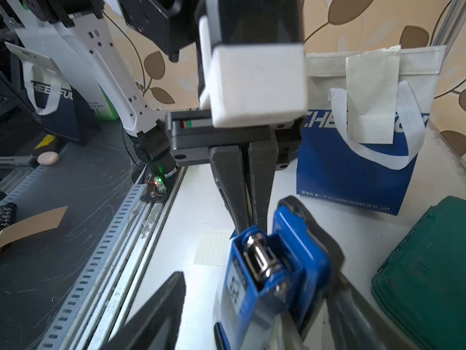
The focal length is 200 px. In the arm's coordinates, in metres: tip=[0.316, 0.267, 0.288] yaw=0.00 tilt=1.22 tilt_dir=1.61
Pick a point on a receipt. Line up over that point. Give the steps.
Receipt: at (372, 67)
Spot straight below the gripper: (267, 342)
Gap right in the picture ≈ 0.178 m
Gap up in the picture ≈ 0.281 m
Picture right, in the arm's axes = (cos(yaw), sin(yaw)) = (cos(0.00), sin(0.00)) = (1.000, 0.000)
Picture up, in the arm's axes = (-sin(yaw), cos(yaw)) = (0.000, 1.000)
Move = gap right × picture right + gap up × picture up = 0.178 × (1.000, 0.000) + 0.281 × (0.000, 1.000) = (0.178, 0.281) m
Goal = tip + move = (0.316, 0.267) + (0.178, 0.281) = (0.494, 0.548) m
Distance to move = √(0.178² + 0.281²) = 0.333 m
Lined up to begin with (within 0.02 m)? 0.333 ≥ 0.02, so no
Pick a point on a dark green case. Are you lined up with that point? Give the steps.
Dark green case: at (448, 283)
Spot straight below the gripper: (267, 342)
Gap right in the picture ≈ 0.256 m
Gap up in the picture ≈ 0.056 m
Picture right, in the arm's axes = (cos(yaw), sin(yaw)) = (cos(0.00), sin(0.00)) = (1.000, 0.000)
Picture up, in the arm's axes = (-sin(yaw), cos(yaw)) = (0.000, 1.000)
Move = gap right × picture right + gap up × picture up = 0.256 × (1.000, 0.000) + 0.056 × (0.000, 1.000) = (0.256, 0.056) m
Goal = tip + move = (0.316, 0.267) + (0.256, 0.056) = (0.572, 0.323) m
Distance to move = √(0.256² + 0.056²) = 0.262 m
Lined up (within 0.02 m)? 0.262 ≥ 0.02, so no
